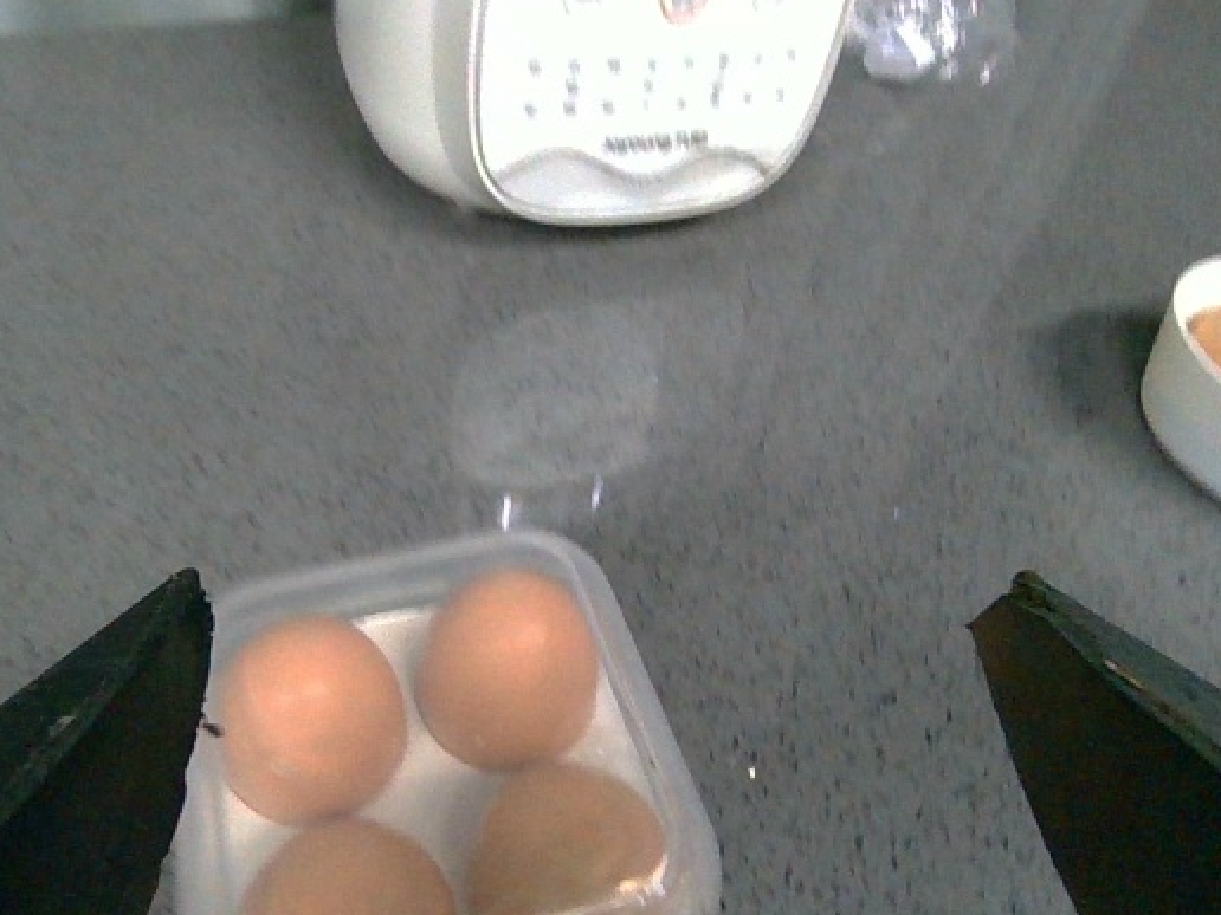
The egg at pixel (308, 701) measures 3.7 cm across.
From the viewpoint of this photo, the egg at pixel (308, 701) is 18.8 cm away.
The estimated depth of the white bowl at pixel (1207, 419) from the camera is 32.3 cm.
